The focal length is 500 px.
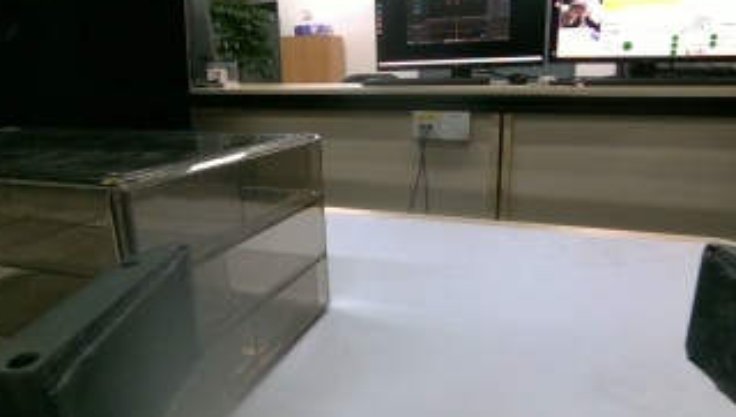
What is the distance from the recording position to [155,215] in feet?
0.730

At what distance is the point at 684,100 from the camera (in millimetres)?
1013

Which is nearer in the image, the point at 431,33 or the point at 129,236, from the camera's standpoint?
the point at 129,236

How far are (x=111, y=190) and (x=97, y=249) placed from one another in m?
0.031

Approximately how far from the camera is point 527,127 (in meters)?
1.151

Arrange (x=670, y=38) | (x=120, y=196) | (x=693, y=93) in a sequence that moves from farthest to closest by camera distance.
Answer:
(x=670, y=38), (x=693, y=93), (x=120, y=196)

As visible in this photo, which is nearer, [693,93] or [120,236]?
[120,236]

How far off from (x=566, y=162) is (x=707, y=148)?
0.284 meters

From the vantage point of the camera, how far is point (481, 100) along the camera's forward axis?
117.7 centimetres

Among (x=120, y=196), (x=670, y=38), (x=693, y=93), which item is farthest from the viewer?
(x=670, y=38)

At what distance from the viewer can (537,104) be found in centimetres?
113.2

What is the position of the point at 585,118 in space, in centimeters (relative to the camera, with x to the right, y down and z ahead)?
(48.8, -20.1, 109.8)

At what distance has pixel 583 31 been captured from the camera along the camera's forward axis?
1343 millimetres

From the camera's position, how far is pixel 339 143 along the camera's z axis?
1357mm

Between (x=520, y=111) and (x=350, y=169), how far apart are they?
1.538 ft

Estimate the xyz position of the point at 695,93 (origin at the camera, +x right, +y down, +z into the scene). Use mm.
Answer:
(681, -239, 1001)

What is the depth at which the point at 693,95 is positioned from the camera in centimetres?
100.1

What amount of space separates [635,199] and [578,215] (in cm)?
12.8

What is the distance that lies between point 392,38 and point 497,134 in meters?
0.545

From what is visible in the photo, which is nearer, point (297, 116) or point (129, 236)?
point (129, 236)

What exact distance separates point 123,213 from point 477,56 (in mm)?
1379

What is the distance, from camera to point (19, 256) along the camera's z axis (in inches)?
9.52

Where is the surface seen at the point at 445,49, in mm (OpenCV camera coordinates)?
(230, -467, 1479)
